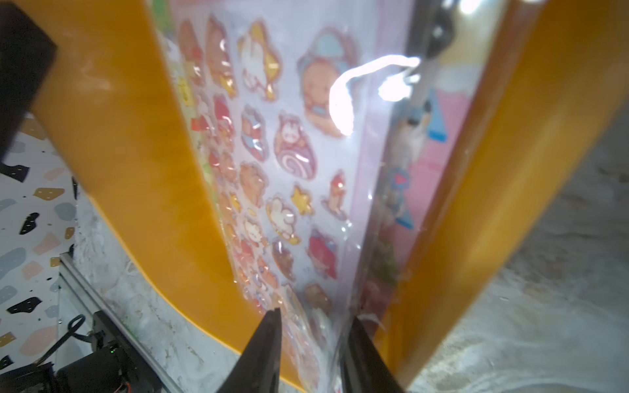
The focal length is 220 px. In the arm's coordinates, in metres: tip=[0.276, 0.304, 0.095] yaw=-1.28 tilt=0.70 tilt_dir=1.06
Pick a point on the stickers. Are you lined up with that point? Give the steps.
Stickers: at (289, 153)
Spot straight below the gripper: (365, 270)
Offset right in the picture ≈ 0.004 m
Offset up in the picture ≈ 0.063 m
Picture right, in the arm's axes = (cos(yaw), sin(yaw)) = (cos(-1.28), sin(-1.28)) = (0.287, -0.958)
Picture up, in the arm's axes = (-sin(yaw), cos(yaw)) = (0.958, 0.287)
Move = offset right × picture right + offset up × picture up = 0.004 × (0.287, -0.958) + 0.063 × (0.958, 0.287) = (0.062, 0.014) m
New position = tip + move = (0.276, 0.304) + (0.062, 0.014) = (0.338, 0.318) m
Length of the move = √(0.062² + 0.014²) = 0.064 m
Lined up (within 0.02 m)? 0.064 ≥ 0.02, so no
